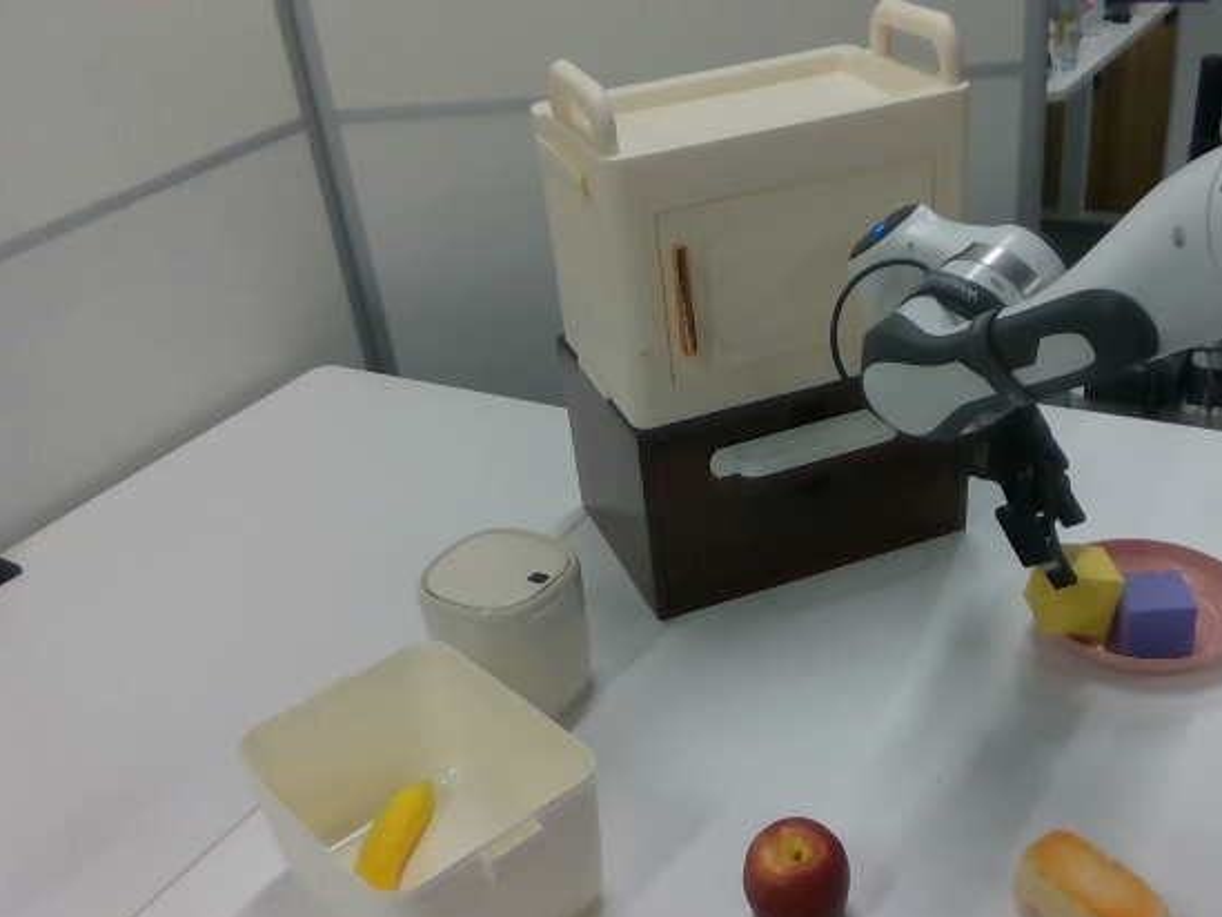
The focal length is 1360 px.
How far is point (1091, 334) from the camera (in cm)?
82.5
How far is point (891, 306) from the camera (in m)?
1.06
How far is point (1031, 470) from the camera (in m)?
1.15
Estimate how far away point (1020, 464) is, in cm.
112.3
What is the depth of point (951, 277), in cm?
98.2
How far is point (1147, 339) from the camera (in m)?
0.81
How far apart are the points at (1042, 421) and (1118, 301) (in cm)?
32.7
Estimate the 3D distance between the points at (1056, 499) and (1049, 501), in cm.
8.7
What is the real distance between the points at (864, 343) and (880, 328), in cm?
2.1
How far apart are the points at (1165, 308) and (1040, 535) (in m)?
0.34
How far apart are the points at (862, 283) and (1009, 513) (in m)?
0.23
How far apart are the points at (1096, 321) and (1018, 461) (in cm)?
31.1
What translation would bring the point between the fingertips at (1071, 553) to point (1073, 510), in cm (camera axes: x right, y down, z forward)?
0.9, -3.8, 2.5
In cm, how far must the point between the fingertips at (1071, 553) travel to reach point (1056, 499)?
5.4
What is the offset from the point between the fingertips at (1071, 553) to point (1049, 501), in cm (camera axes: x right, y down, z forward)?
-3.5, -4.4, -5.9
